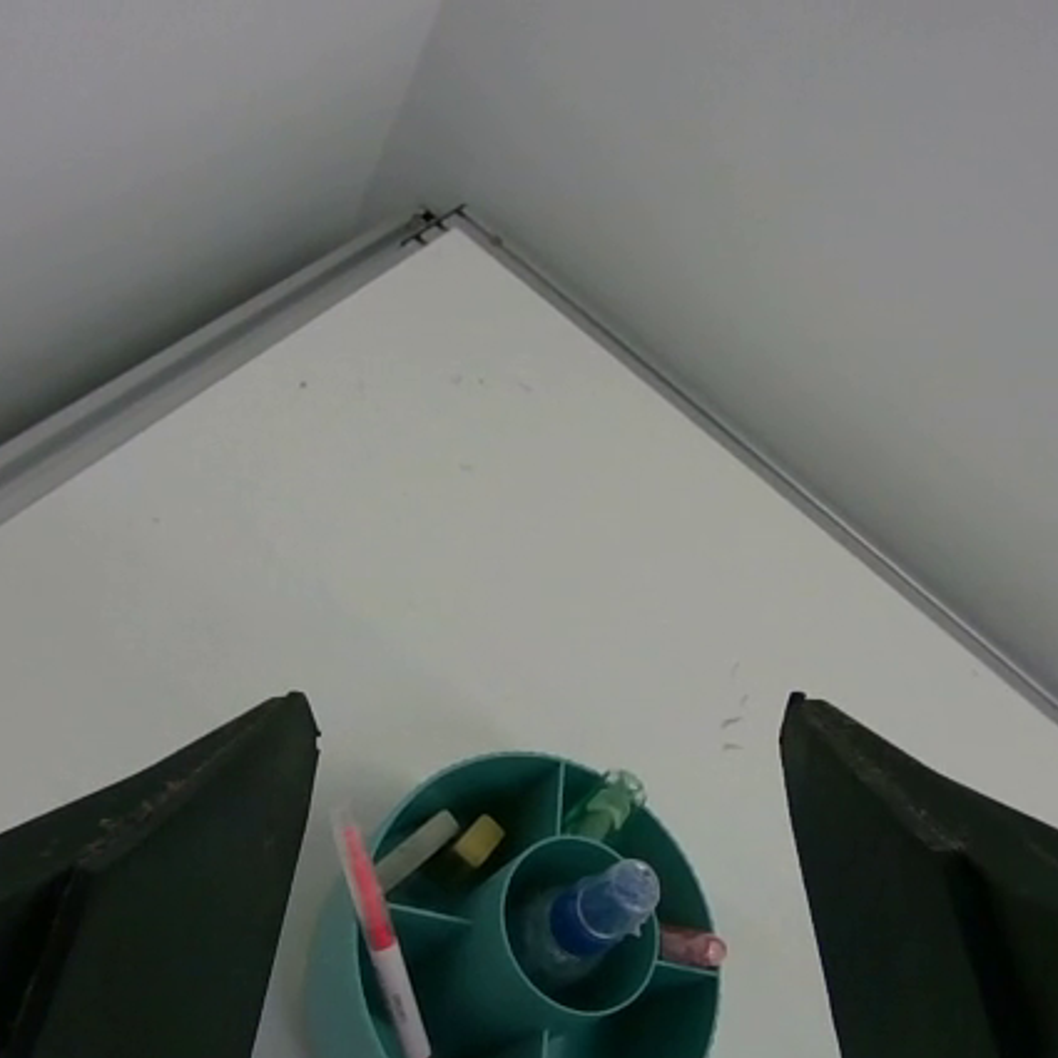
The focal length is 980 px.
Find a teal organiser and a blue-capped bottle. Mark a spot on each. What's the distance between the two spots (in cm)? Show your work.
Teal organiser: pixel (626, 1046), depth ≈ 39.9 cm
Blue-capped bottle: pixel (576, 922), depth ≈ 32.4 cm
Difference in the image plane ≈ 7.9 cm
Depth difference = 39.9 − 32.4 = 7.5 cm
Total distance = √(difference in the image plane² + depth difference²) = √(7.9² + 7.5²) = 10.9 cm
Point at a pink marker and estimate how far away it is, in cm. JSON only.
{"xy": [349, 845], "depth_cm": 31.8}
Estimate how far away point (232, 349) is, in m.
0.583
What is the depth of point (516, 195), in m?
0.759
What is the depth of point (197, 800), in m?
0.106
